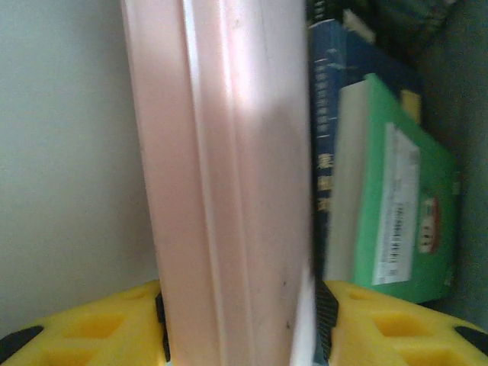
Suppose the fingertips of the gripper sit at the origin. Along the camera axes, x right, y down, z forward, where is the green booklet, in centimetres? [6.3, -2.5, 3.2]
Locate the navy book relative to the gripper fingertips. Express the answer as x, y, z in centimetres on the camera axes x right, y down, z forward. [3.3, -6.2, 2.7]
